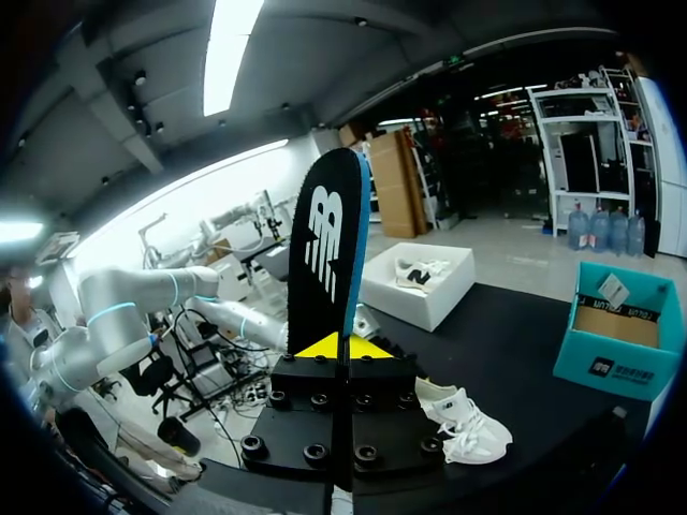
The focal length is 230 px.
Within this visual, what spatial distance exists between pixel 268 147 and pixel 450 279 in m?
4.888

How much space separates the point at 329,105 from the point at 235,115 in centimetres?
205.3

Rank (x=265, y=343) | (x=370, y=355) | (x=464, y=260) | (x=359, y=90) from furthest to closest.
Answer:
(x=359, y=90)
(x=464, y=260)
(x=265, y=343)
(x=370, y=355)

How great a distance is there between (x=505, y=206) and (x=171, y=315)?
4.957 m

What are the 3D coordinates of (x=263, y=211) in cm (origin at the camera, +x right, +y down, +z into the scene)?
(-61.8, -31.1, 163.1)

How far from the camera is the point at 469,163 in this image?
3660 millimetres

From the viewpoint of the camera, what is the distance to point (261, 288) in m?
3.517

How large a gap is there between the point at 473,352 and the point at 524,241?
2.556 metres

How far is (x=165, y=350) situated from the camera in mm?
1688

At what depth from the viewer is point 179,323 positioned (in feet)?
5.345

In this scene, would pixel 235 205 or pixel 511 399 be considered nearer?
pixel 511 399

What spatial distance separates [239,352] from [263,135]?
435.2 cm

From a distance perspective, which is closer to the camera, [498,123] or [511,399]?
[511,399]

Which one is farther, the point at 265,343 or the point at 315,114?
the point at 315,114

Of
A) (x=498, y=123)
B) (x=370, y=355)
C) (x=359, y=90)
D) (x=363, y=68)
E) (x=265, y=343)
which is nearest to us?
(x=370, y=355)

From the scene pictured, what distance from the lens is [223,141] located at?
3913 mm

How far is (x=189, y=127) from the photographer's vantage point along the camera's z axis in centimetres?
299.9

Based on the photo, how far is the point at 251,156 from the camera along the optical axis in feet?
14.138

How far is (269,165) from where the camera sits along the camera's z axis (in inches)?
179.14

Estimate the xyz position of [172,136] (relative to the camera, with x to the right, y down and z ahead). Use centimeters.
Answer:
(-322.4, -216.9, 290.5)

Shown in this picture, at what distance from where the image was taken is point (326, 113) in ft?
14.861

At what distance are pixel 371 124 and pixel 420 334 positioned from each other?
201.70 inches

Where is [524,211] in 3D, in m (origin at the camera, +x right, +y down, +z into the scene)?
(2.901, -0.663, 2.792)
